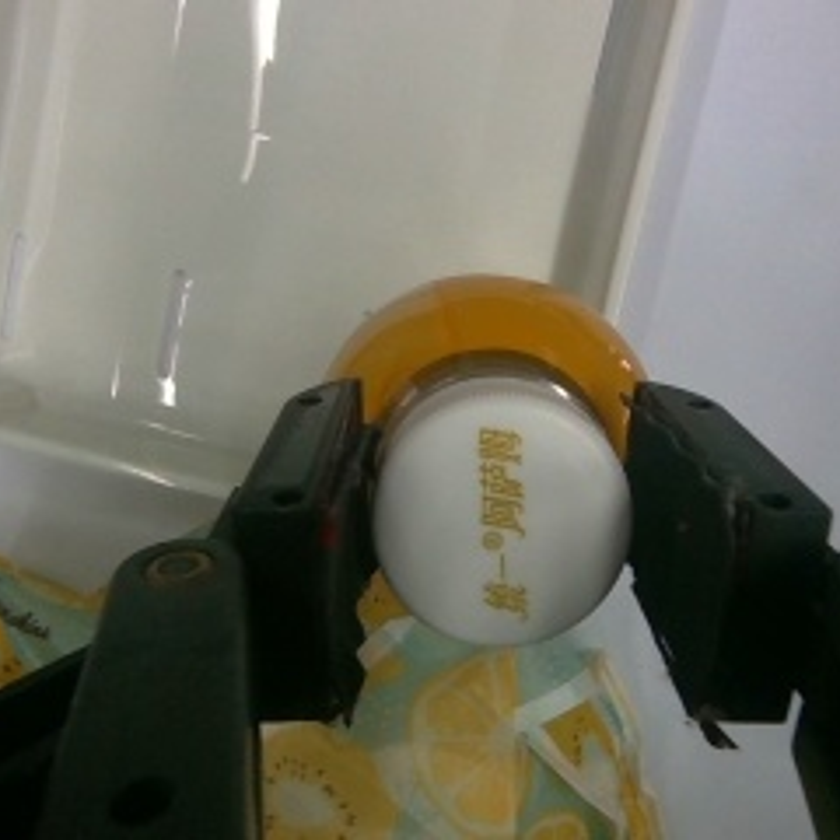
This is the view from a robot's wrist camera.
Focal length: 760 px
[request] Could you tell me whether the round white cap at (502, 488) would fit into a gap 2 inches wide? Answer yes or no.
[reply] yes
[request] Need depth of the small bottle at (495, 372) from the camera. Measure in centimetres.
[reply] 9.5 centimetres
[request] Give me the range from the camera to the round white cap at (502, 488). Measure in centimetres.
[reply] 9.1 centimetres
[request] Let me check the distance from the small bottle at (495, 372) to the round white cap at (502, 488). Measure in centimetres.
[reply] 1.5 centimetres
